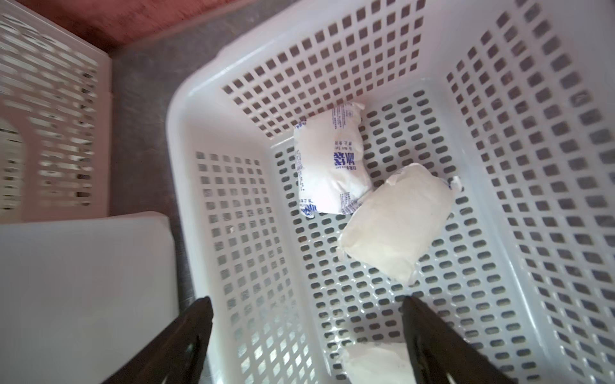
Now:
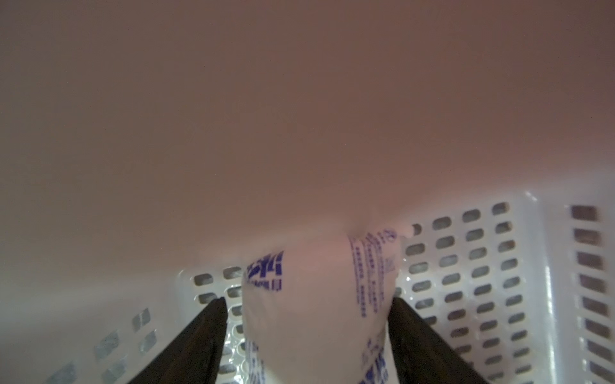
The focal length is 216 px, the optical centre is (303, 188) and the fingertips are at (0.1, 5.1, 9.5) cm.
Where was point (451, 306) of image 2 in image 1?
[400, 148]
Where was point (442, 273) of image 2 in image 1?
[391, 132]
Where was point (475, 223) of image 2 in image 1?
[405, 103]
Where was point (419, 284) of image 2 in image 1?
[379, 139]
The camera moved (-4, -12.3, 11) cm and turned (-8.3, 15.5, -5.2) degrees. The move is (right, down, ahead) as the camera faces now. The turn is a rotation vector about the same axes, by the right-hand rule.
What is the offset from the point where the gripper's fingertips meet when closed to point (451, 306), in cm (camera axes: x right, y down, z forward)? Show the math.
In image 1: (400, 148)
Lens distortion: small
With the camera's turn undone = (400, 148) rotated by (8.3, -15.5, 5.2) degrees = (342, 125)
Parallax in y = 125 - 306 = -181 px
Pixels from centre = 125 - 188 = -63 px
Depth = (focal length * move down - pixels from centre * move ahead) / parallax = (216 * (-12.3) - (-63) * 11) / (-181) = (-2656.8 - (-693)) / (-181) = -1963.8 / (-181) = 10.8 cm
Right of the camera: about 7.4 cm
Down from the camera: about 5.5 cm
Offset = (right, down, depth) - fingertips = (7.4, 5.5, 10.8) - (0.1, 5.1, 9.5) = (7.3, 0.4, 1.3) cm
Between the fingers? no
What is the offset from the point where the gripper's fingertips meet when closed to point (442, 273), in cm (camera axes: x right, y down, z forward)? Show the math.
In image 1: (391, 132)
Lens distortion: small
With the camera's turn undone = (391, 132) rotated by (8.3, -15.5, 5.2) degrees = (336, 108)
Parallax in y = 108 - 273 = -165 px
Pixels from centre = 108 - 188 = -80 px
Depth = (focal length * move down - pixels from centre * move ahead) / parallax = (216 * (-12.3) - (-80) * 11) / (-165) = (-2656.8 - (-880)) / (-165) = -1776.8 / (-165) = 10.8 cm
Right of the camera: about 7.0 cm
Down from the camera: about 4.0 cm
Offset = (right, down, depth) - fingertips = (7.0, 4.0, 10.8) - (0.1, 5.1, 9.5) = (6.9, -1.1, 1.3) cm
Between the fingers? no
